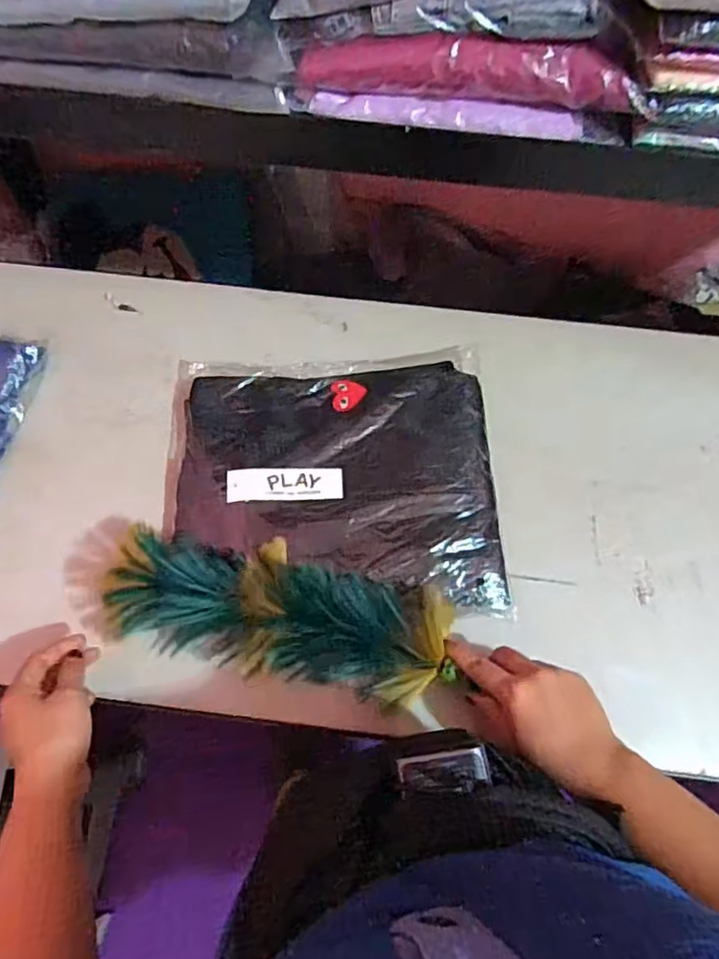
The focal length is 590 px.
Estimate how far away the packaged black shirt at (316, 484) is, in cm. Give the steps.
Endpoints: (165, 478), (494, 478)
True size ~ 32.0 cm
Apparent size = 494 - 165 = 329 px
Distance from the camera = focal length * true size / apparent size = 590 * 32.0 / 329 = 57.4 cm
